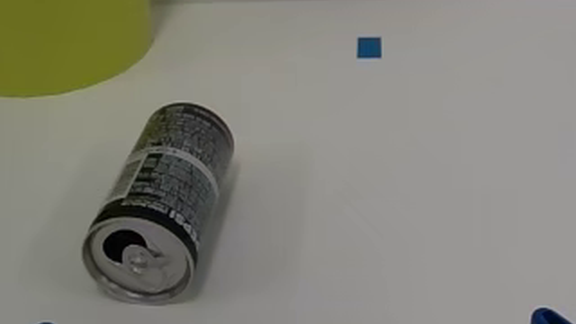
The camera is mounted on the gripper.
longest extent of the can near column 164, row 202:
11 cm
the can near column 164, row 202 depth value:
32 cm
